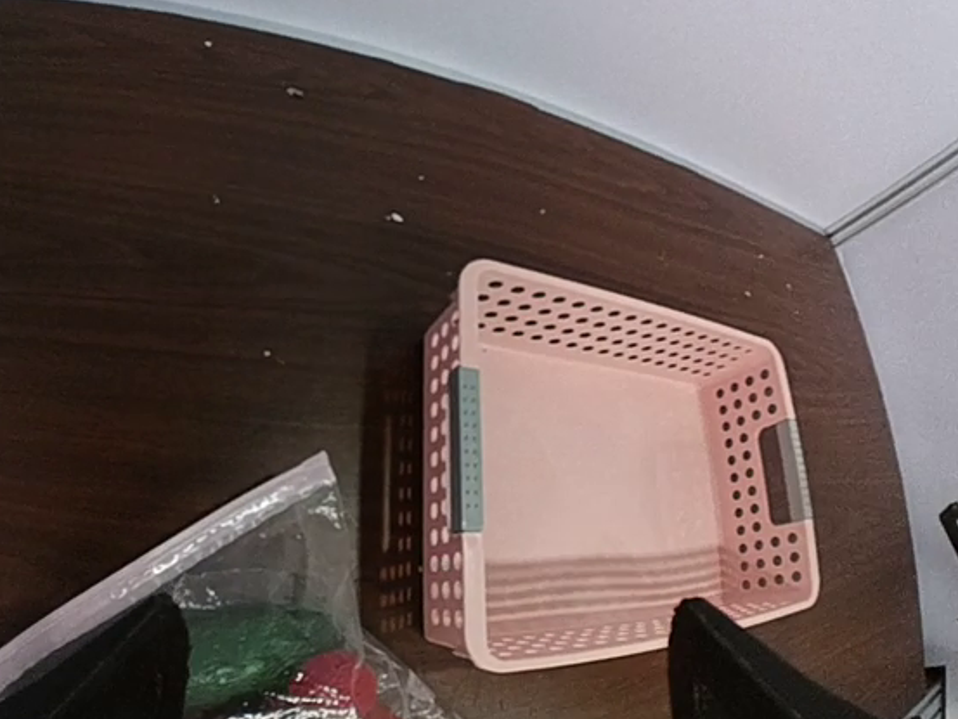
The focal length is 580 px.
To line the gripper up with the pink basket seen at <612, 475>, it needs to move 13 centimeters to the right.
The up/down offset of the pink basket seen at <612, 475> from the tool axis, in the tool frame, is 17 centimeters down.
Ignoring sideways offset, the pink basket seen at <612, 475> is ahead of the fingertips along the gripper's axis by 26 centimeters.
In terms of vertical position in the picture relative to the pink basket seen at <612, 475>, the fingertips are further down.
